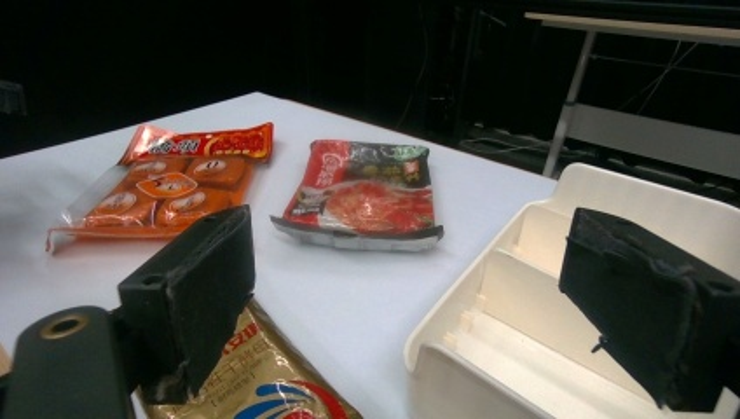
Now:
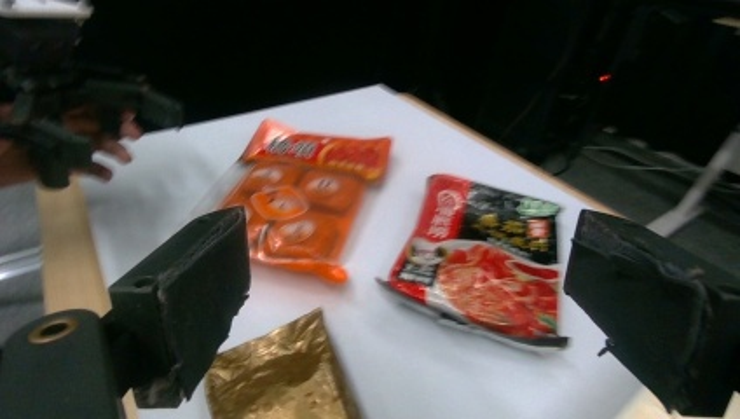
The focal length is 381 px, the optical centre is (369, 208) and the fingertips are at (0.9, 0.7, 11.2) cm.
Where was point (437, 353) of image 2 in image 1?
[339, 271]
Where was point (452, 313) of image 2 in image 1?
[343, 229]
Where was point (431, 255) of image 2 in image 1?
[320, 196]
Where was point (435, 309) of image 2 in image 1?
[328, 230]
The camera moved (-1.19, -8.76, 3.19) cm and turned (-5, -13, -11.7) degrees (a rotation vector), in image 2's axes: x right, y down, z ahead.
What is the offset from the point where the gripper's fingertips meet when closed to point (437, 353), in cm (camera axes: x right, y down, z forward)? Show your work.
In image 1: (339, 271)
Lens distortion: small
With the camera's turn undone = (339, 271) rotated by (5, 13, 11.7) degrees = (416, 239)
Disparity in y = 239 - 353 = -114 px
Pixels from centre = 239 - 208 = 31 px
Depth = (focal length * move down - pixels from centre * move ahead) / disparity = (381 * (-8.76) - 31 * 3.19) / (-114) = (-3337.56 - 98.89) / (-114) = -3436.45 / (-114) = 30.1 cm
Right of the camera = (x - centre x) * depth / focal length = (437 - 369) * 30.1 / 381 = 5.4 cm
Down from the camera = (y - centre y) * depth / focal length = (353 - 208) * 30.1 / 381 = 11.5 cm
Offset = (right, down, depth) - fingertips = (5.4, 11.5, 30.1) - (0.9, 0.7, 11.2) = (4.5, 10.8, 18.9) cm
Is that point where the fingertips would close? no
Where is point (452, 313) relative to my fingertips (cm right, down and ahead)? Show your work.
In image 1: (343, 229)
Lens distortion: small
With the camera's turn undone = (343, 229) rotated by (5, 13, 11.7) degrees = (429, 199)
Disparity in y = 199 - 313 = -114 px
Pixels from centre = 199 - 208 = -9 px
Depth = (focal length * move down - pixels from centre * move ahead) / disparity = (381 * (-8.76) - (-9) * 3.19) / (-114) = (-3337.56 - (-28.71)) / (-114) = -3308.85 / (-114) = 29.0 cm
Right of the camera = (x - centre x) * depth / focal length = (452 - 369) * 29.0 / 381 = 6.3 cm
Down from the camera = (y - centre y) * depth / focal length = (313 - 208) * 29.0 / 381 = 8.0 cm
Offset = (right, down, depth) - fingertips = (6.3, 8.0, 29.0) - (0.9, 0.7, 11.2) = (5.4, 7.3, 17.8) cm
Is that point where the fingertips would close? no
